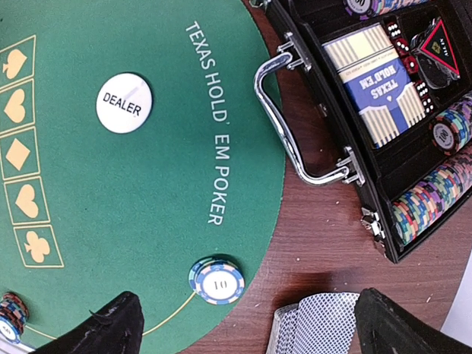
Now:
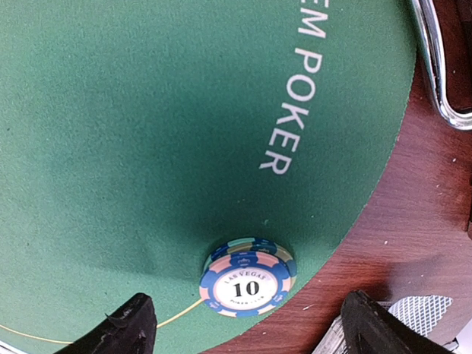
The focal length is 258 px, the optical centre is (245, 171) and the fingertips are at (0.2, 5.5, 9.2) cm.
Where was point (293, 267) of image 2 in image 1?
[242, 272]
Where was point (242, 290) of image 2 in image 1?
[218, 285]
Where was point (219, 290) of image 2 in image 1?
[205, 285]
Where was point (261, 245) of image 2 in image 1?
[219, 260]
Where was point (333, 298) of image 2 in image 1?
[273, 298]
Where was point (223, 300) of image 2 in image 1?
[208, 292]
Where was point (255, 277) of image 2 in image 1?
[224, 277]
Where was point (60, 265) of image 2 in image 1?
[111, 281]
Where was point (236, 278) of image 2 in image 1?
[214, 277]
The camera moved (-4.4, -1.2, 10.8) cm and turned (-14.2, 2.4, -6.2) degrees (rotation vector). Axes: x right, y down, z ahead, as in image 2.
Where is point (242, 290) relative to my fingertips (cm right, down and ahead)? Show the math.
In image 1: (218, 285)
Lens distortion: too large to triangulate
Estimated depth ≈ 10.2 cm
Right of the camera ≈ -0.1 cm
Down from the camera ≈ 5.1 cm
From the fingertips = (right, down, depth) - fingertips = (-0.1, 5.1, 10.2) - (0.2, 5.5, 9.2) = (-0.3, -0.4, 1.0) cm
Is that point where the fingertips would close? maybe
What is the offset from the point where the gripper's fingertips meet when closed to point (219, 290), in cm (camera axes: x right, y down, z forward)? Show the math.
In image 1: (205, 285)
Lens distortion: too large to triangulate
Estimated depth ≈ 10.1 cm
Right of the camera ≈ -1.1 cm
Down from the camera ≈ 5.1 cm
From the fingertips = (right, down, depth) - fingertips = (-1.1, 5.1, 10.1) - (0.2, 5.5, 9.2) = (-1.3, -0.4, 0.9) cm
Is that point where the fingertips would close? maybe
